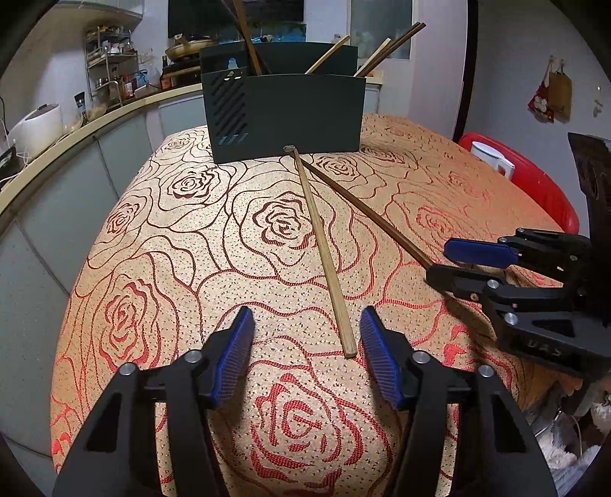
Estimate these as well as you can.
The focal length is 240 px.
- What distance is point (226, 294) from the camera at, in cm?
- Estimated at 14.1 cm.
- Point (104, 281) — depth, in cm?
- 14.1 cm, roughly.
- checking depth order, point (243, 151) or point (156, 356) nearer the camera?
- The nearer one is point (156, 356).
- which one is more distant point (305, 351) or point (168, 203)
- Probably point (168, 203).
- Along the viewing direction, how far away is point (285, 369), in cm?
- The depth is 10.8 cm.
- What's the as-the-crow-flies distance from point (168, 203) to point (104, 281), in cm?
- Around 11.1 cm, point to point.
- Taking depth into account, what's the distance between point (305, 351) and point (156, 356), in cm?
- 8.6 cm
